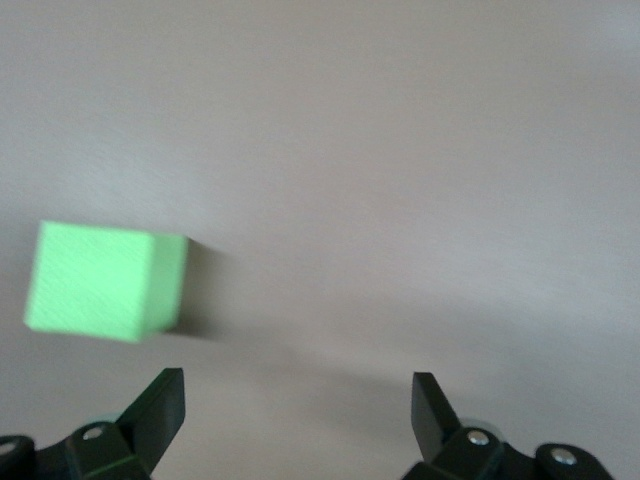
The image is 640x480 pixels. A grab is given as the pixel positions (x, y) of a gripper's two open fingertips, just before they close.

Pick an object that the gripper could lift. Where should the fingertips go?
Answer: [[114, 343], [118, 212]]

